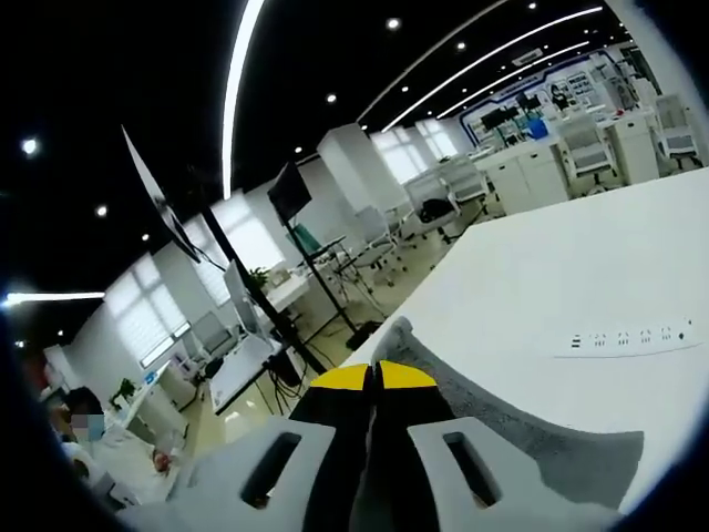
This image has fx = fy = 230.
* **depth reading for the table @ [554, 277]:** 37.3cm
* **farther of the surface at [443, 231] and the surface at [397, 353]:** the surface at [443, 231]
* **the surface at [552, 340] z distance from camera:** 26.6cm
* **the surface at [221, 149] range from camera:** 236.1cm
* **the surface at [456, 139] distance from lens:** 528.5cm
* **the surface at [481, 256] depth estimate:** 65.5cm
